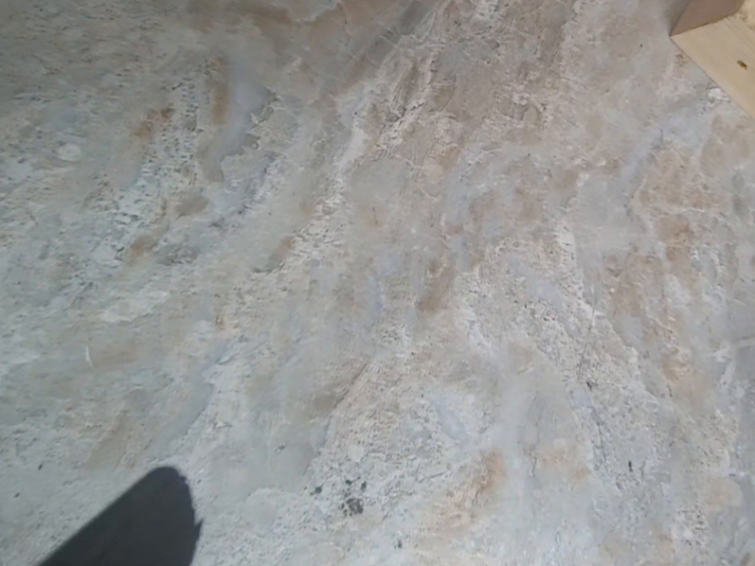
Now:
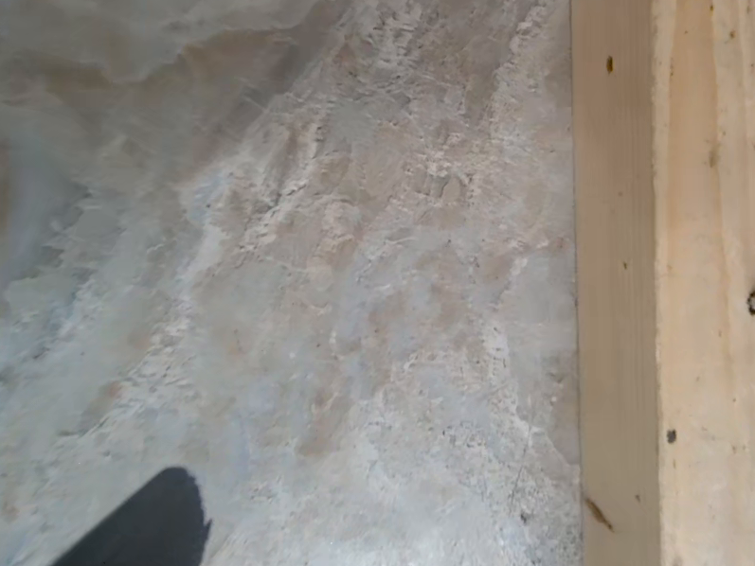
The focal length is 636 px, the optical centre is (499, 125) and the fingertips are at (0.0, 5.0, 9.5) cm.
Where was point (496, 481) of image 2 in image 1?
[567, 351]
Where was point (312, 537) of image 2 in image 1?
[427, 375]
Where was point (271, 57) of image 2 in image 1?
[400, 8]
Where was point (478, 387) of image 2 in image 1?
[552, 273]
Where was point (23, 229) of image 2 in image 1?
[234, 120]
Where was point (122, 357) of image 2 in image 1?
[296, 218]
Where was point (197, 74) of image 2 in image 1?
[349, 18]
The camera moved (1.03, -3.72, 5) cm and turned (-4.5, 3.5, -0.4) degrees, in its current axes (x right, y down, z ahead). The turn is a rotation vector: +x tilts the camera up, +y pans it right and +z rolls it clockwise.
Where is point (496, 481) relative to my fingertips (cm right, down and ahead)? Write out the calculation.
In image 1: (567, 351)
Lens distortion: small
Corrected for the turn = (567, 351) rotated by (4.5, -3.5, 0.4) degrees = (525, 296)
Shift in y = 296 - 481 = -185 px
Pixels from centre = 296 - 125 = 171 px
Depth = (focal length * move down - pixels from centre * move ahead) / shift = (636 * (-3.72) - 171 * 5) / (-185) = (-2365.92 - 855) / (-185) = -3220.92 / (-185) = 17.4 cm
Right of the camera ~ -0.1 cm
Down from the camera ~ 9.1 cm
Offset = (right, down, depth) - fingertips = (-0.1, 9.1, 17.4) - (0.0, 5.0, 9.5) = (-0.1, 4.1, 7.9) cm
Would the fingertips close on that exact spot? no
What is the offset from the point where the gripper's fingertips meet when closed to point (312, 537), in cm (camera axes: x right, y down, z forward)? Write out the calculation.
In image 1: (427, 375)
Lens distortion: small
Corrected for the turn = (427, 375) rotated by (4.5, -3.5, 0.4) degrees = (388, 320)
Shift in y = 320 - 537 = -217 px
Pixels from centre = 320 - 125 = 195 px
Depth = (focal length * move down - pixels from centre * move ahead) / shift = (636 * (-3.72) - 195 * 5) / (-217) = (-2365.92 - 975) / (-217) = -3340.92 / (-217) = 15.4 cm
Right of the camera ~ -4.5 cm
Down from the camera ~ 9.3 cm
Offset = (right, down, depth) - fingertips = (-4.5, 9.3, 15.4) - (0.0, 5.0, 9.5) = (-4.5, 4.3, 5.9) cm
Would the fingertips close on that exact spot? no
